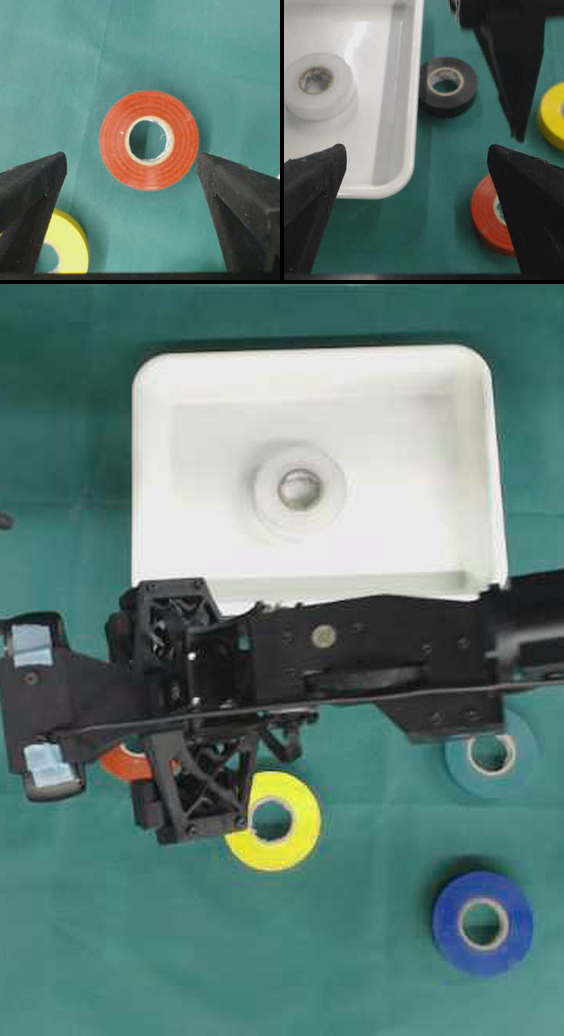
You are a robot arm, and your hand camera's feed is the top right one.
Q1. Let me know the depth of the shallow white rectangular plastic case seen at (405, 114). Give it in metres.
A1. 0.369 metres

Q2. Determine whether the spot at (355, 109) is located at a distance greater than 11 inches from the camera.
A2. yes

